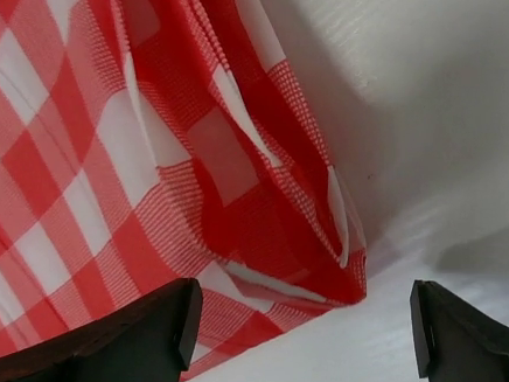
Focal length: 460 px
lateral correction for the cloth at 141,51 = 5.0 centimeters left
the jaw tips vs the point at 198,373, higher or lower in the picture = higher
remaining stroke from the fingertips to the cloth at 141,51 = 5.1 centimeters
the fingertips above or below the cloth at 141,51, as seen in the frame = below
